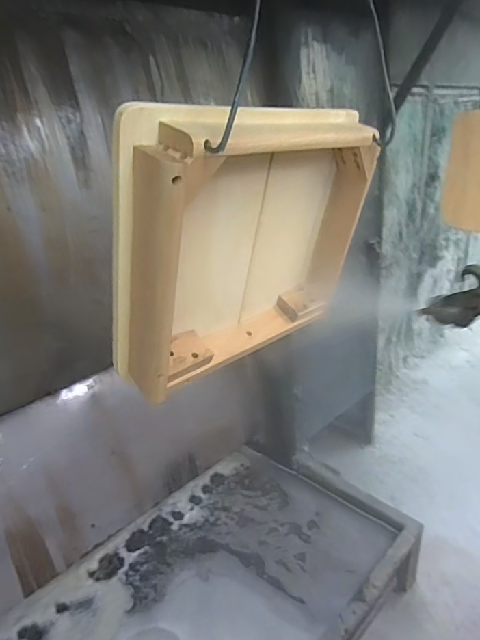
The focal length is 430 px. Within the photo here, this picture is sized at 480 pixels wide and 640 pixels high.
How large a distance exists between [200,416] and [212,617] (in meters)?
0.844

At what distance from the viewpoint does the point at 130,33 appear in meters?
1.341

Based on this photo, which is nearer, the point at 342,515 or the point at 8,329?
the point at 8,329

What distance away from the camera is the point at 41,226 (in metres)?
1.229

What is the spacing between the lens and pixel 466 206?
4.994 ft

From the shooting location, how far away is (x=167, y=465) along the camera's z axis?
6.574ft

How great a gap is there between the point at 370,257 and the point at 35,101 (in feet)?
6.025

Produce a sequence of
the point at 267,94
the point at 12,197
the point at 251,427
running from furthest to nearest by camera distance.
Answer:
the point at 251,427 > the point at 267,94 > the point at 12,197

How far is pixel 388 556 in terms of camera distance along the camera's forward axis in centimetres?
179.9

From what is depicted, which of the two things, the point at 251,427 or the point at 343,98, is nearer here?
the point at 343,98

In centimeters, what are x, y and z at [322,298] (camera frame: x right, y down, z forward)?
(15.5, -4.1, 81.2)

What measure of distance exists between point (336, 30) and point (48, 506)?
7.662ft

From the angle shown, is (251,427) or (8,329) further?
(251,427)

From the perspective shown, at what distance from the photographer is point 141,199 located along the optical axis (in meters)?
0.461

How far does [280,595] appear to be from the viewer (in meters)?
1.781

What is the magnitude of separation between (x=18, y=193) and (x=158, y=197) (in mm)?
914

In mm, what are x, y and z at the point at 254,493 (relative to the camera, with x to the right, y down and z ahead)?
(78, 920, 2290)

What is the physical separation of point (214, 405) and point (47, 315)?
109.3 centimetres

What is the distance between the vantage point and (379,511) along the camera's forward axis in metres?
2.064

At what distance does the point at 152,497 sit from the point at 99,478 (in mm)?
260

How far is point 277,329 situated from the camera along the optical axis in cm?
76.5

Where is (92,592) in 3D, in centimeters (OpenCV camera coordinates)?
(-63.0, 116.5, 184.4)

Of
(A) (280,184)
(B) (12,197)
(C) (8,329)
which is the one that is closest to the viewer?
(A) (280,184)
